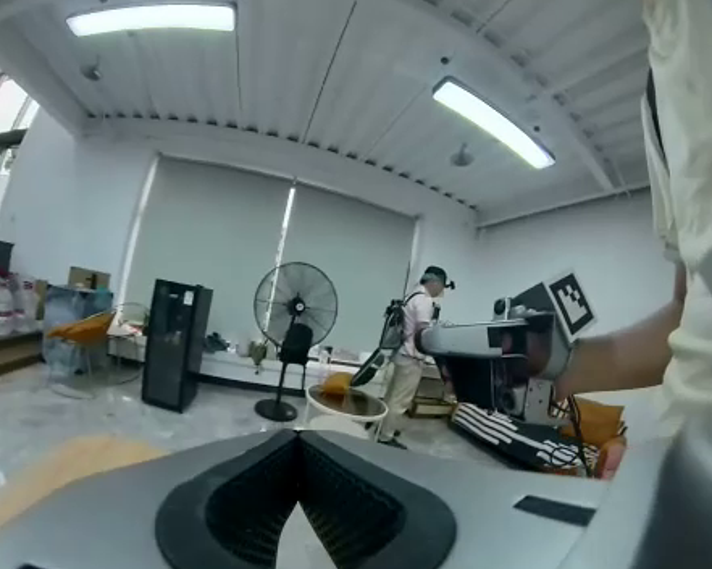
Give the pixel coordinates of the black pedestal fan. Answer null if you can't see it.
(294, 319)
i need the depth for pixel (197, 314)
1.75 meters
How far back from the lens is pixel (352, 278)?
3.40 meters
